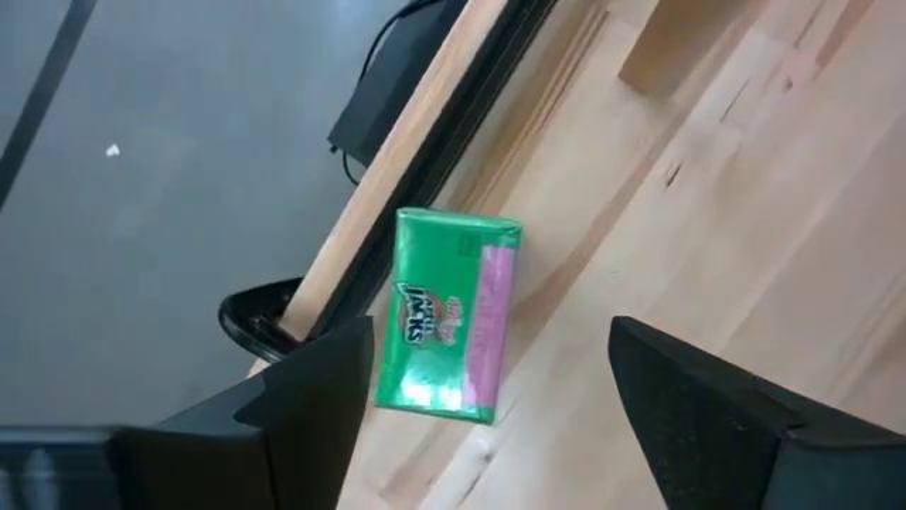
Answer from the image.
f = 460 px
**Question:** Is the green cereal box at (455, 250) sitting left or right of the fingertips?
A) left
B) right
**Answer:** A

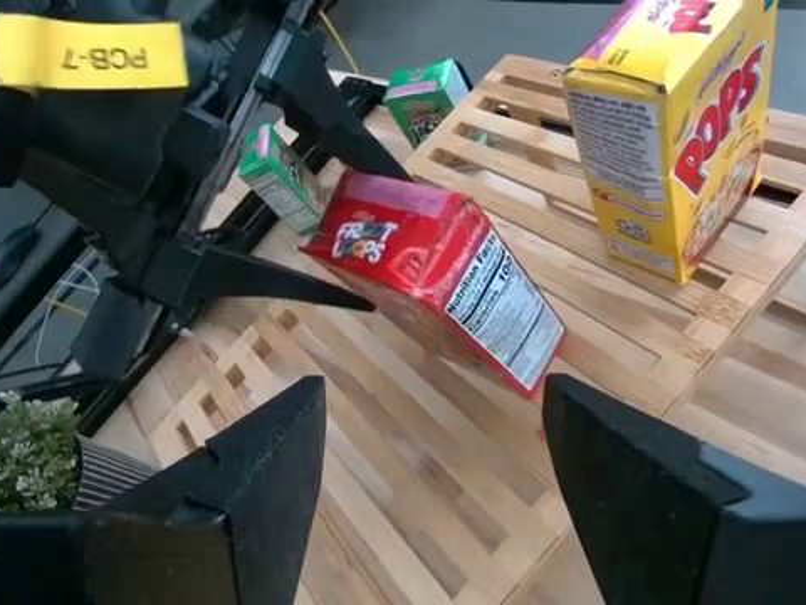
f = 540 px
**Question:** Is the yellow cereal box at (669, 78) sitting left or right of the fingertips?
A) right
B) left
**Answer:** A

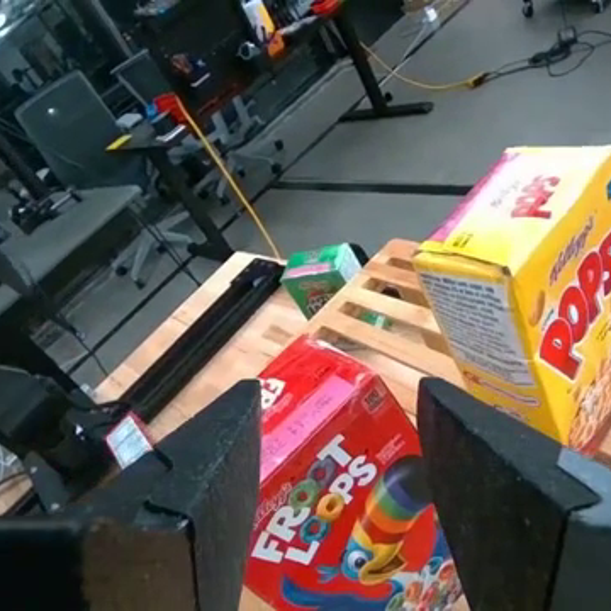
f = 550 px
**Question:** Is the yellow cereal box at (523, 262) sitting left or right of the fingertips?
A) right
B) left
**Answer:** A

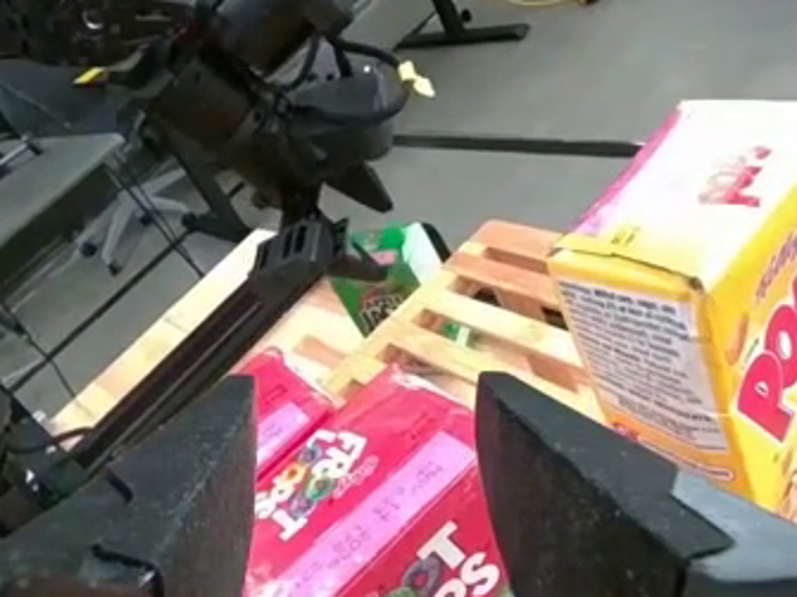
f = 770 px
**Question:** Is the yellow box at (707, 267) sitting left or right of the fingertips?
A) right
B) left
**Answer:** A

